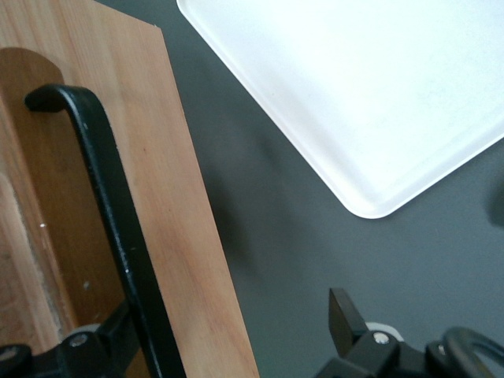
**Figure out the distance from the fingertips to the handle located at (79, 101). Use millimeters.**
roughly 112 mm

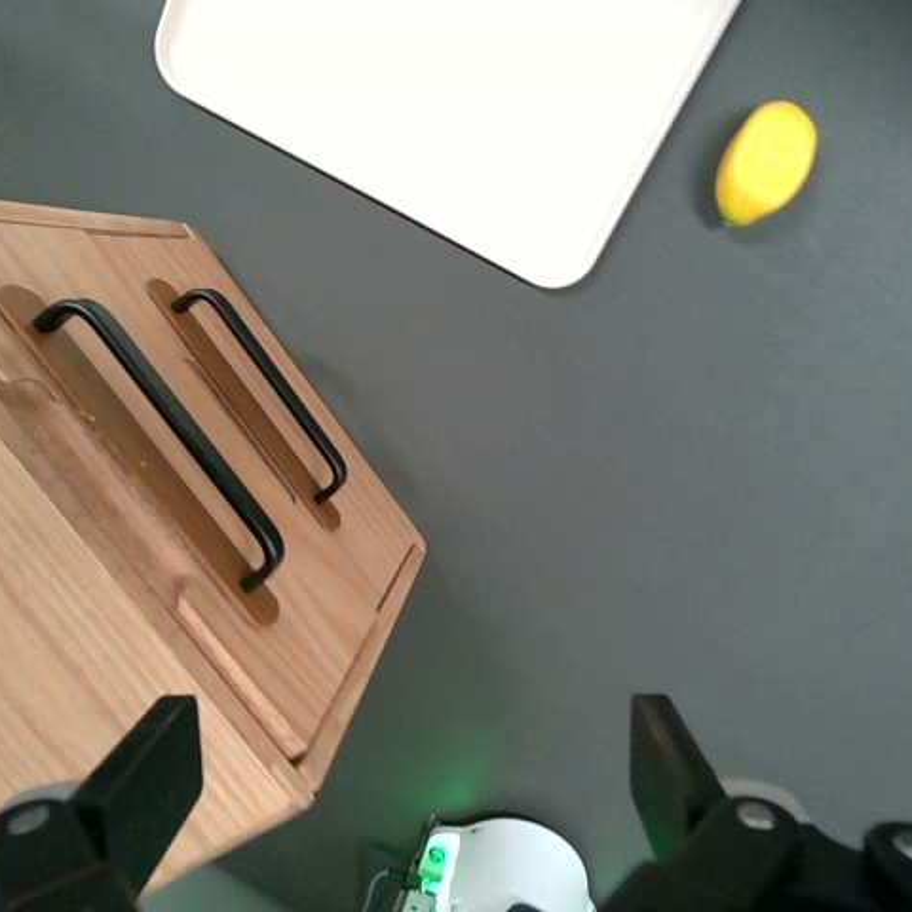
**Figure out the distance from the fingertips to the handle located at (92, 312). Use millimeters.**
roughly 275 mm

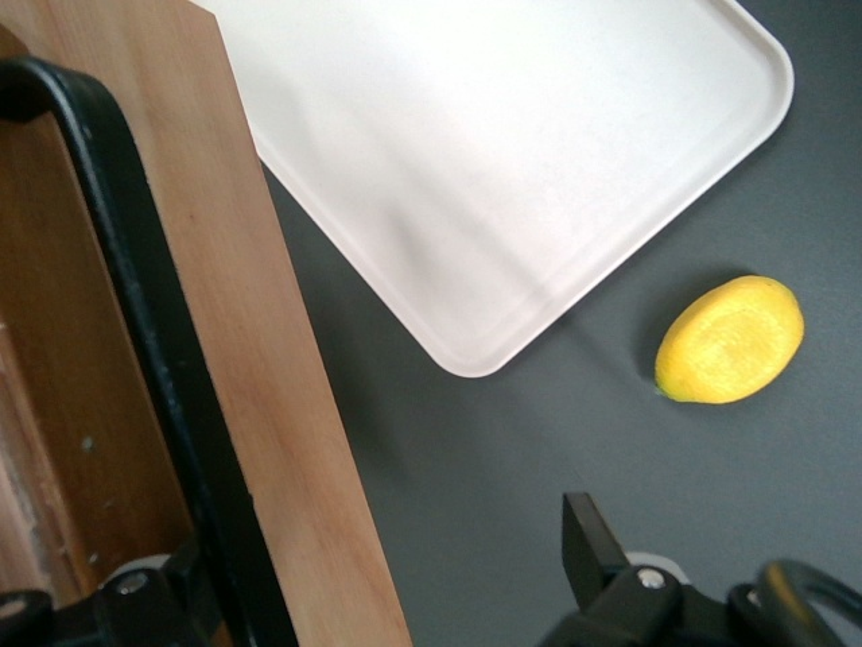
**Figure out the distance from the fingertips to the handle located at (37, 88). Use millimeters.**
roughly 133 mm

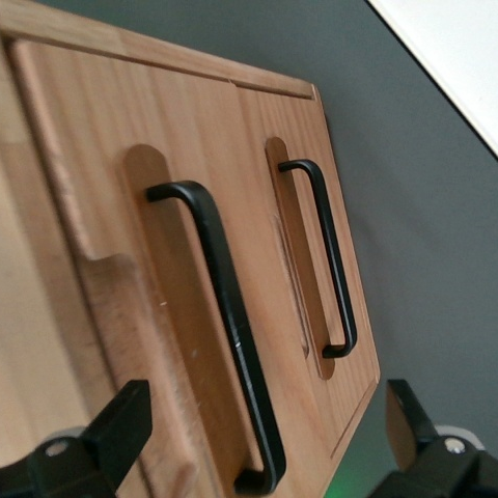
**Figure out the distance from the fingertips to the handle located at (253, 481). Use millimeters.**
roughly 92 mm

